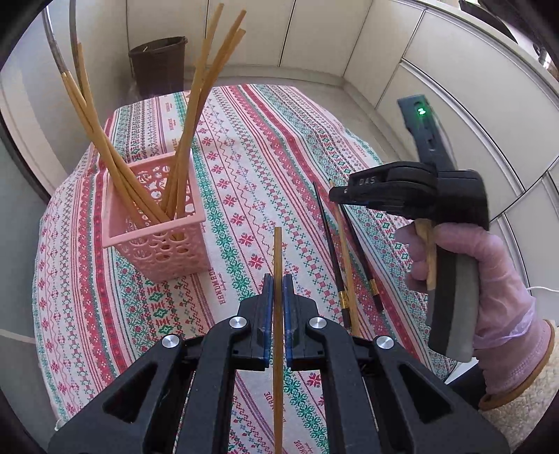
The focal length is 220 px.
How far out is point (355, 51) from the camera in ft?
2.794

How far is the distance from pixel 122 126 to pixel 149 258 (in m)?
0.330

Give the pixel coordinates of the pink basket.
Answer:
(157, 223)

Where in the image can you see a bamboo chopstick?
(277,251)

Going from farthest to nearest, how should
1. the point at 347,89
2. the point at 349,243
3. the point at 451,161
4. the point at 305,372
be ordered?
the point at 347,89
the point at 349,243
the point at 305,372
the point at 451,161

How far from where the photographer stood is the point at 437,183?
10.8 centimetres

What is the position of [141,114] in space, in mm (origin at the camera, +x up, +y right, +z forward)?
(226, -273, 317)

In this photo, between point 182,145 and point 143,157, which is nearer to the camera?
point 182,145

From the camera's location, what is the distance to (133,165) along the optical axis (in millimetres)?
145

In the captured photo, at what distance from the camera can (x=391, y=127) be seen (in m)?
0.821

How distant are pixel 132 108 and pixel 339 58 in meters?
1.124

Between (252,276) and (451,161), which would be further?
(252,276)

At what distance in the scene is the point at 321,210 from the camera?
27.6 centimetres

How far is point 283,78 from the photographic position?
101.4cm

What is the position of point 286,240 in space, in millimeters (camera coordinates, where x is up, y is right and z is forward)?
(-14, 8, 250)

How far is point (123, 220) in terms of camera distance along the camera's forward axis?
0.143 meters

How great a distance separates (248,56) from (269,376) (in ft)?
4.046

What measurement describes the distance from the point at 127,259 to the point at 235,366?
0.128 meters

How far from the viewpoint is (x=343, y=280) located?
0.237 meters
